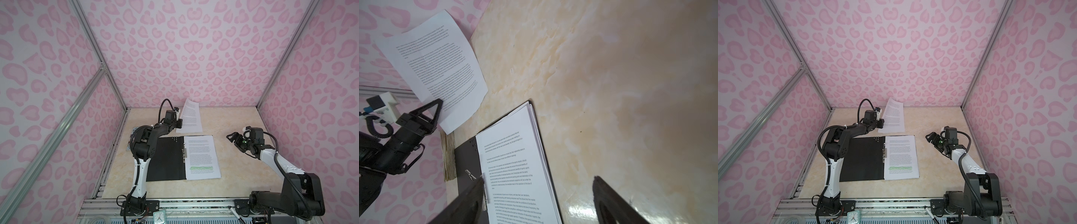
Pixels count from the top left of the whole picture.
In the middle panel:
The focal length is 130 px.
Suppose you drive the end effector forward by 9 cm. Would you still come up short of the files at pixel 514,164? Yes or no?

Yes.

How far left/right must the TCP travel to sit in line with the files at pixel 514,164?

Left 1.7 in.

